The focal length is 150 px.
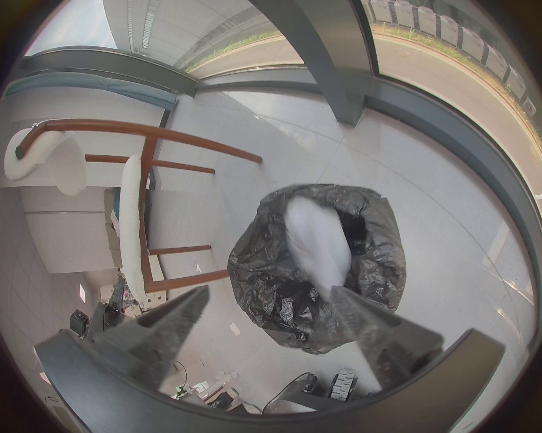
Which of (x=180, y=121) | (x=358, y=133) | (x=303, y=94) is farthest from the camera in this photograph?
(x=180, y=121)

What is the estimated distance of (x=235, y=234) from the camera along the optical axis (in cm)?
61.5

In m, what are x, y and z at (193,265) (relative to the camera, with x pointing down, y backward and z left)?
(0.332, -0.893, 0.512)

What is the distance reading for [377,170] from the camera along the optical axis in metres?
0.299

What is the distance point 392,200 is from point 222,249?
0.676 metres

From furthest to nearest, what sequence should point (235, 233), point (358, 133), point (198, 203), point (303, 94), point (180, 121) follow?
point (180, 121), point (198, 203), point (235, 233), point (303, 94), point (358, 133)

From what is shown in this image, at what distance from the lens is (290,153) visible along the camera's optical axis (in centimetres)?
44.2

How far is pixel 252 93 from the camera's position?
0.533 m

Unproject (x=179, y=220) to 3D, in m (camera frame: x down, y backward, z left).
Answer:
(0.027, -1.015, 0.684)

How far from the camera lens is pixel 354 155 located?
328mm

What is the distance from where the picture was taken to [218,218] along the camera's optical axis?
0.688 m

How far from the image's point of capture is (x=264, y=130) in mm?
501

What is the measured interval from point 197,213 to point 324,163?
2.439 ft

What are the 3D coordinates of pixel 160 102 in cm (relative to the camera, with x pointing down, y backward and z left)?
(-131.8, -116.6, 125.0)

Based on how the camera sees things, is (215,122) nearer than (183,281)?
No

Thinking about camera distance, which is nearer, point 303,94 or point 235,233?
point 303,94

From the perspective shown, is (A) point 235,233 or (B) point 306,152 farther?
(A) point 235,233

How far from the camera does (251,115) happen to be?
0.538m

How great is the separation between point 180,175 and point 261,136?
824mm

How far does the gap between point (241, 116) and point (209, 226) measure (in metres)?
0.567

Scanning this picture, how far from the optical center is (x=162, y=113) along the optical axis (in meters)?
1.414

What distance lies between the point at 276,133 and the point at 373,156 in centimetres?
32.1

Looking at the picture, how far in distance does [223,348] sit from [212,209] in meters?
0.901
